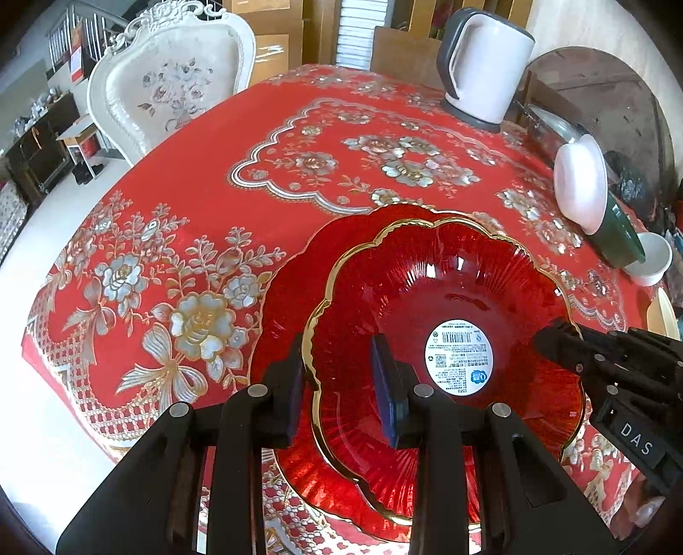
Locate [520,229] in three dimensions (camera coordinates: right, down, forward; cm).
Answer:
(21.0, -5.8, 24.8)

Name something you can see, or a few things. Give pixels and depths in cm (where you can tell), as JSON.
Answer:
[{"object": "white electric kettle", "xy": [487, 64]}, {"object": "small white cup", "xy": [651, 261]}, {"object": "white bowl", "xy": [579, 184]}, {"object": "bigger red scalloped plate", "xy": [295, 273], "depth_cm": 13.8}, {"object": "green bowl", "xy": [619, 239]}, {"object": "red glass bowl", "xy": [453, 299]}]

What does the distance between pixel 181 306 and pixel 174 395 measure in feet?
0.214

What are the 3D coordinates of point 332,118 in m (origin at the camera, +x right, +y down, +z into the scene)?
(-0.008, -0.233, 0.331)

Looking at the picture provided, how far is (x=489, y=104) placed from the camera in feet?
1.166

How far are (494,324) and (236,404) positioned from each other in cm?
14.6

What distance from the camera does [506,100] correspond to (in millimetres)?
345

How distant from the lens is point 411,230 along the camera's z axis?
0.141 m

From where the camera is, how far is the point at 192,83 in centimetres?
48.2

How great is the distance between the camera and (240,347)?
0.522 feet

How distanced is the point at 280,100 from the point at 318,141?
0.548 ft

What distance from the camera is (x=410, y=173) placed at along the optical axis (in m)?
0.270

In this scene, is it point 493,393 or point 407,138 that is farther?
point 407,138

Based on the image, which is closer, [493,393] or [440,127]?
[493,393]

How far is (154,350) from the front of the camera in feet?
0.489

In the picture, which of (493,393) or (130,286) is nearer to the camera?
(493,393)

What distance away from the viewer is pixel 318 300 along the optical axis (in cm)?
13.1

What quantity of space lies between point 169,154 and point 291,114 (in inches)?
7.29
